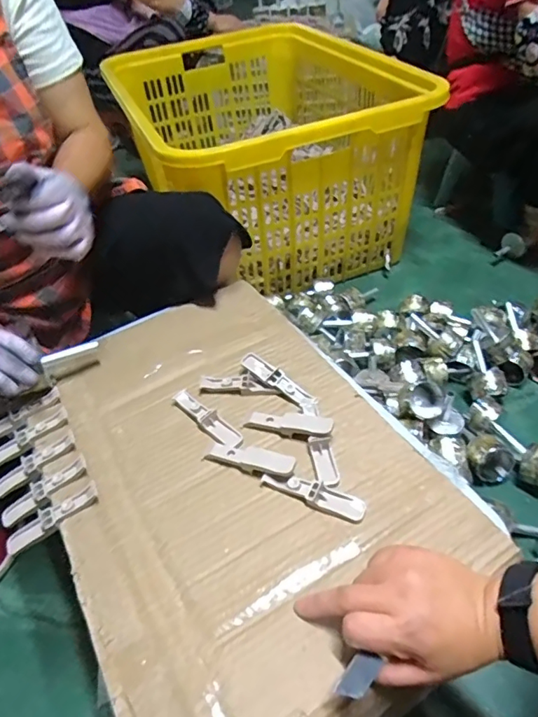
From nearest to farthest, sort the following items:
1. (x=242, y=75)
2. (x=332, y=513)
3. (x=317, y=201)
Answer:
(x=332, y=513) → (x=317, y=201) → (x=242, y=75)

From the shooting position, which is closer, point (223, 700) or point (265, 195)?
point (223, 700)

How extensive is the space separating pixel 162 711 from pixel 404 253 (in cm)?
111.5

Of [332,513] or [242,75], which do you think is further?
[242,75]

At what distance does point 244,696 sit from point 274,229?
860mm

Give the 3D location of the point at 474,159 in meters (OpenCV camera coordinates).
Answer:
(0.515, -0.499, 1.279)

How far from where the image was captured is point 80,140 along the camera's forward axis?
72.3cm

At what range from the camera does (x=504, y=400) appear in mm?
907

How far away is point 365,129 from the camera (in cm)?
96.1

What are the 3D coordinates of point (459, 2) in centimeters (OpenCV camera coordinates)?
(43.0, -80.2, 114.9)

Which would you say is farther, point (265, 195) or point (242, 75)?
point (242, 75)

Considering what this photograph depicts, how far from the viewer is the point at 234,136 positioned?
1698mm

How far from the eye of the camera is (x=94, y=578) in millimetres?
444

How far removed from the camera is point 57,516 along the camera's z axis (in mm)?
493

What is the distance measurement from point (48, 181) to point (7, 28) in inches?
10.71

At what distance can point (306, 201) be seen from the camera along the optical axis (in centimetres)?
108.5

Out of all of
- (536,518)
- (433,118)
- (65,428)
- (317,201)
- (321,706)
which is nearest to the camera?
(321,706)

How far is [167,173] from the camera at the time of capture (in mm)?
933

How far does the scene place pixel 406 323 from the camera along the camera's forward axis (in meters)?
1.014

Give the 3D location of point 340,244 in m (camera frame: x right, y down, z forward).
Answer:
(0.164, -0.262, 1.176)

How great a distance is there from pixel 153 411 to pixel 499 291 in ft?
2.986

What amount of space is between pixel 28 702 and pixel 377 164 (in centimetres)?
108.4

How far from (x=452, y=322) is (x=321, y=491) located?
65.8 cm
